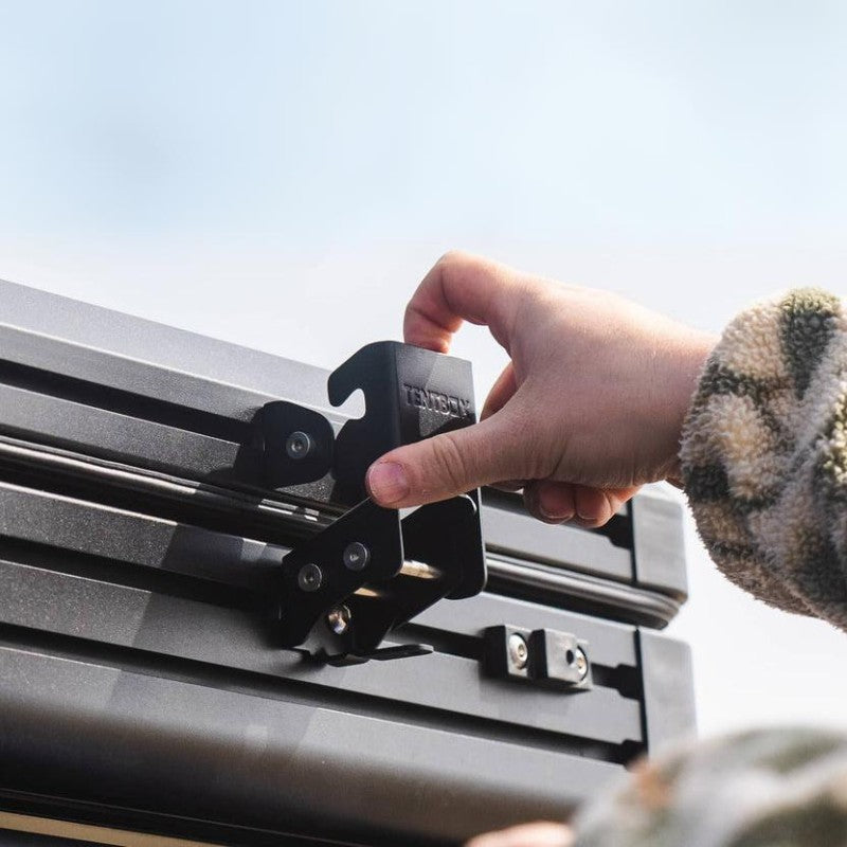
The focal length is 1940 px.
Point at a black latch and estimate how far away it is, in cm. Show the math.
Position in the image: (372, 535)
Edges: (356, 659), (391, 341)
Size in the image = √((391 − 356)² + (659 − 341)²) = 320 px
True size ≈ 13.0 cm
Depth = focal length × true size ÷ size in the image = 1940 × 13.0 ÷ 320 = 78.8 cm
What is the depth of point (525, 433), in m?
0.80
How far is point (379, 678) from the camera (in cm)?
81.3
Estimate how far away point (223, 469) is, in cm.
79.2
